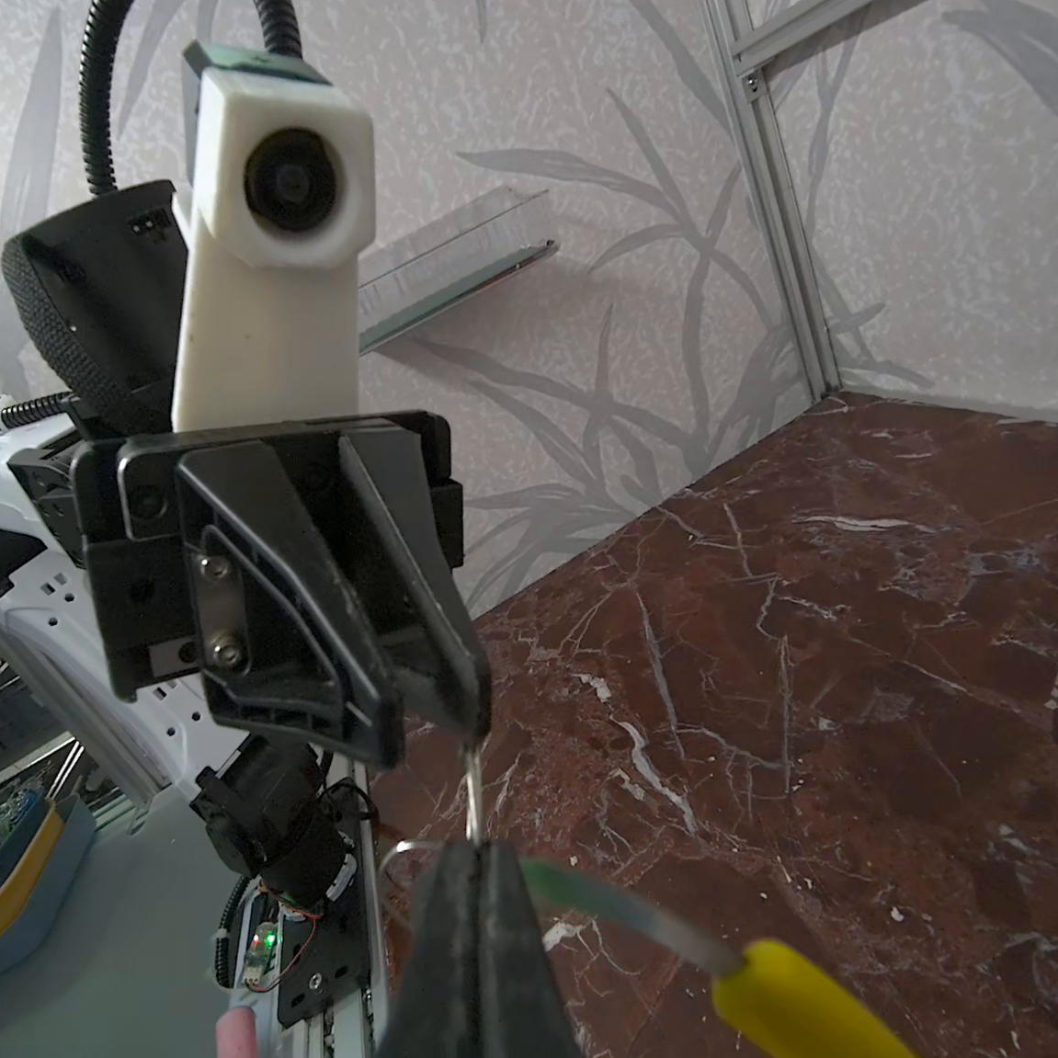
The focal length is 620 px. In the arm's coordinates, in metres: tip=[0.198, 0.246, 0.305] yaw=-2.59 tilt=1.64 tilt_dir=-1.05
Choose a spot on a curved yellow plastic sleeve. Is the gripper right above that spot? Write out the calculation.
Curved yellow plastic sleeve: at (782, 1004)
Going straight down, the gripper lands: below the picture
Error right in the picture ≈ 0.037 m
Error up in the picture ≈ -0.013 m (as if seen from straight overhead; perspective puts the point's pixel above the landing spot)
Picture right, in the arm's axes = (cos(yaw), sin(yaw)) = (cos(-2.59), sin(-2.59)) = (-0.852, -0.524)
Picture up, in the arm's axes = (-sin(yaw), cos(yaw)) = (0.524, -0.852)
Move = error right × picture right + error up × picture up = 0.037 × (-0.852, -0.524) + (-0.013) × (0.524, -0.852) = (-0.038, -0.008) m
New position = tip + move = (0.198, 0.246) + (-0.038, -0.008) = (0.160, 0.238) m
Distance to move = √((-0.038)² + (-0.008)²) = 0.039 m
Lined up (within 0.02 m)? 0.039 ≥ 0.02, so no
